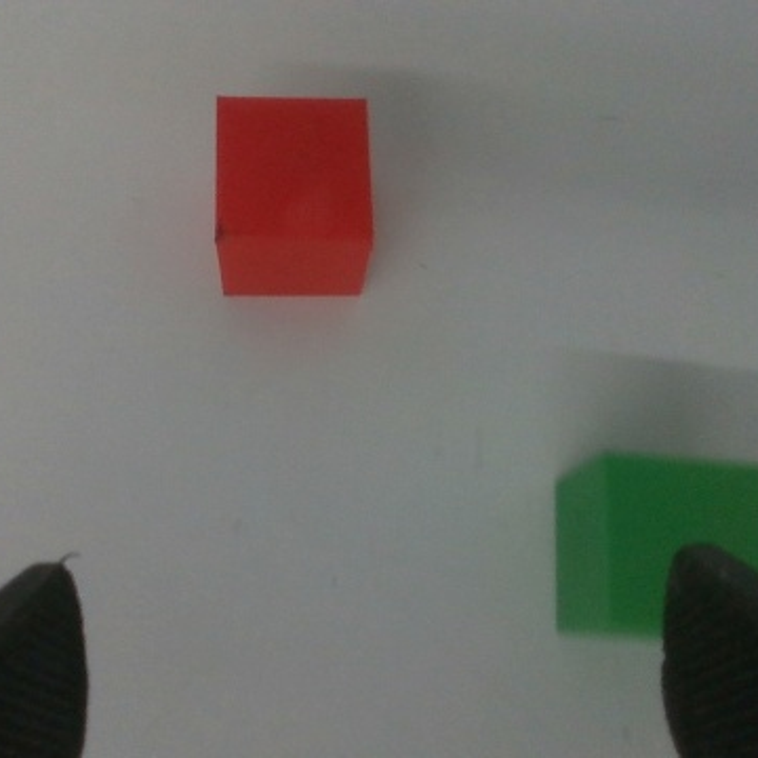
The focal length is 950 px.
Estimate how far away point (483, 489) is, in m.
0.323
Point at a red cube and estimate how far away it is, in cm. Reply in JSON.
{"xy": [293, 156], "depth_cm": 29.3}
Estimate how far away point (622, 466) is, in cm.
27.6
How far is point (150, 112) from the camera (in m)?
0.352
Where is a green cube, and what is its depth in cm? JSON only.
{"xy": [645, 504], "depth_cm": 27.3}
